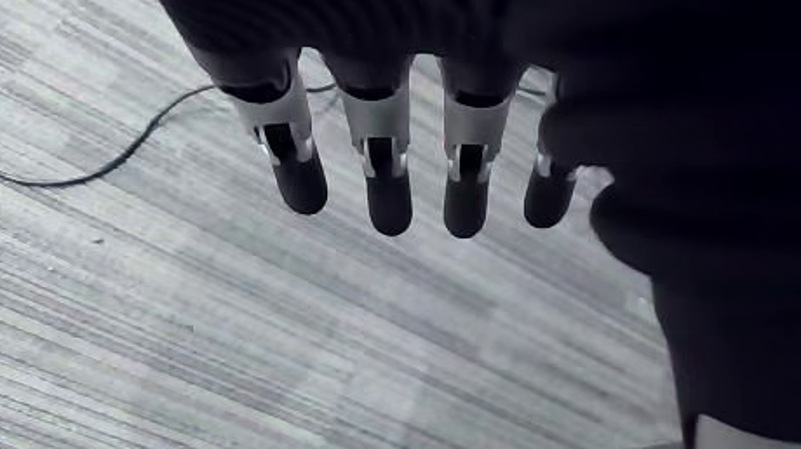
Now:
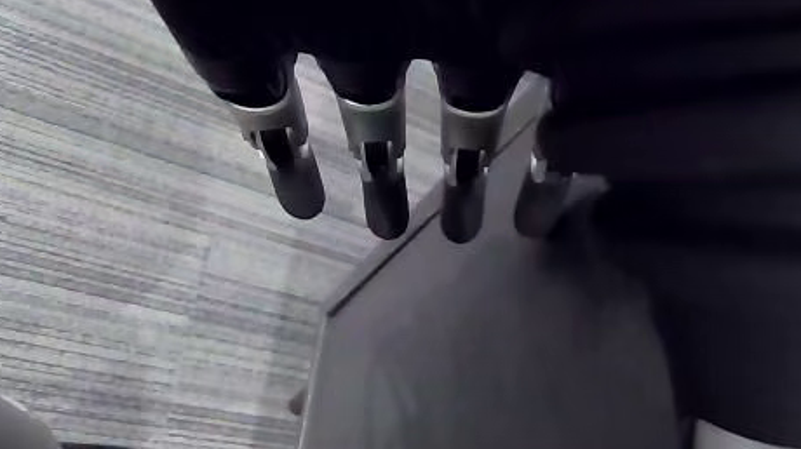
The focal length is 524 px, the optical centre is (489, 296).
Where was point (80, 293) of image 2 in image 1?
[238, 403]
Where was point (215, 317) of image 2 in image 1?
[345, 440]
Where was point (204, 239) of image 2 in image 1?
[349, 365]
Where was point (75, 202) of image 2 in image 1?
[251, 320]
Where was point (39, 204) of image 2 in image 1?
[222, 319]
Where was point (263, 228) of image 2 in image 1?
[400, 361]
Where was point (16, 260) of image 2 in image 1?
[193, 367]
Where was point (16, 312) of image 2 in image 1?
[183, 415]
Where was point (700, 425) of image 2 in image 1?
on the gripper
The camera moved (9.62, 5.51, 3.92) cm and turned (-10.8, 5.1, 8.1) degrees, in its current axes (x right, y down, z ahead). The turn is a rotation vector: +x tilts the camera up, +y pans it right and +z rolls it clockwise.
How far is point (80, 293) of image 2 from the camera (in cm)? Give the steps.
Match in image 1: (238, 403)
Lens distortion: small
With the camera's turn undone = (238, 403) rotated by (10.8, -5.1, -8.1) degrees = (197, 344)
Parallax in x = 197 - 80 = 117 px
Pixels from centre = 197 - 489 = -292 px
Depth = (focal length * move right - pixels from centre * move ahead) / parallax = (524 * 9.62 - (-292) * 3.92) / 117 = (5040.88 - (-1144.64)) / 117 = 6185.52 / 117 = 52.9 cm
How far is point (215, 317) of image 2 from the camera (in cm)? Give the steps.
Match in image 1: (345, 440)
Lens distortion: small
With the camera's turn undone = (345, 440) rotated by (10.8, -5.1, -8.1) degrees = (315, 362)
Parallax in x = 315 - 215 = 100 px
Pixels from centre = 315 - 489 = -174 px
Depth = (focal length * move right - pixels from centre * move ahead) / parallax = (524 * 9.62 - (-174) * 3.92) / 100 = (5040.88 - (-682.08)) / 100 = 5722.96 / 100 = 57.2 cm
